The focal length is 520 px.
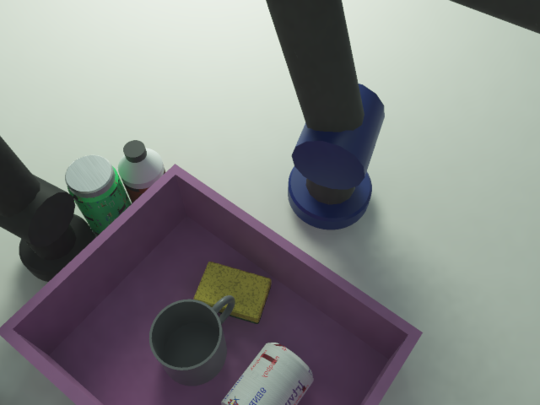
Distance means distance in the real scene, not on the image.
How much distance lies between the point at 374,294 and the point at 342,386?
0.464 feet

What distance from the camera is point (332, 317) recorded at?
744 millimetres

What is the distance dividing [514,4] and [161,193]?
0.49 meters

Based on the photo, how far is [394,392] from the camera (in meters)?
0.70

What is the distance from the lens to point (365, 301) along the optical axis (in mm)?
639

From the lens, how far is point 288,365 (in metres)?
0.64

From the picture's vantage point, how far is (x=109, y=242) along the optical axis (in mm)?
691

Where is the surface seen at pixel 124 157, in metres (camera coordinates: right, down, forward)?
(-0.207, -0.064, 0.758)

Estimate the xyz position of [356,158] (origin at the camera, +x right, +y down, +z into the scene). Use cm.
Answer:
(11.0, -5.6, 65.9)

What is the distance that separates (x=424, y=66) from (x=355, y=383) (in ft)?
2.05

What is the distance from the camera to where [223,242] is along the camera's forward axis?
0.81 metres

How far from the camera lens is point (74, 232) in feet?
2.57

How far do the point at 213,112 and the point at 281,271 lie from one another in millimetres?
351

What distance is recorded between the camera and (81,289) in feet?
2.29

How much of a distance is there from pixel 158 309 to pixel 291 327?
19.2 centimetres

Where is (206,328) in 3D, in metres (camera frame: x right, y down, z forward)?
(-0.089, 0.176, 0.734)

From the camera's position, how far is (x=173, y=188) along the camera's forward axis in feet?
2.46

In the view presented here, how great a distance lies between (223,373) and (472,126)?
60.8 cm
